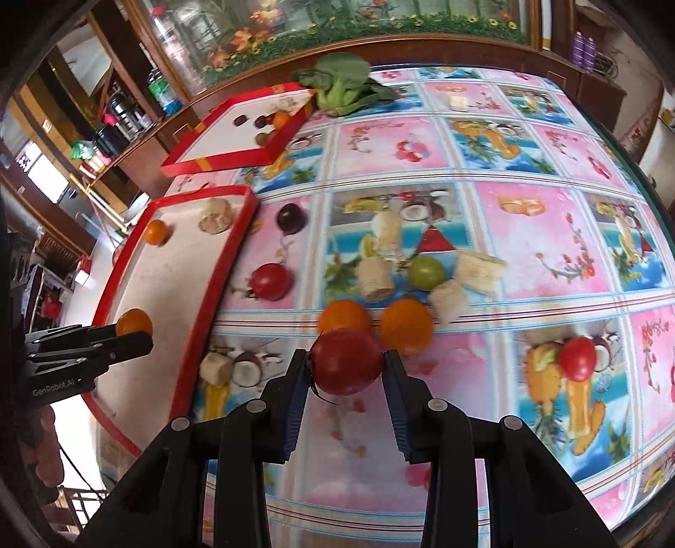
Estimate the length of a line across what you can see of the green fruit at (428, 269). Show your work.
Actual size ≈ 2.6 cm
Edge pixels: (410, 283), (439, 262)
Size in the image = sqrt((439 - 410)^2 + (283 - 262)^2) = 36 px
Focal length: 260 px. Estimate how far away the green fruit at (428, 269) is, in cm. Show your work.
Distance from the camera = focal length * actual size / size in the image = 260 * 2.6 / 36 = 18.8 cm
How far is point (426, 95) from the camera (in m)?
0.323
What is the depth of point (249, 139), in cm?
35.4
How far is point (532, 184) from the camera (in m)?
0.206
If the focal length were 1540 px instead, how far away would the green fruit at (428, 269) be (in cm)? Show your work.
Distance from the camera = focal length * actual size / size in the image = 1540 * 2.6 / 36 = 111.2 cm
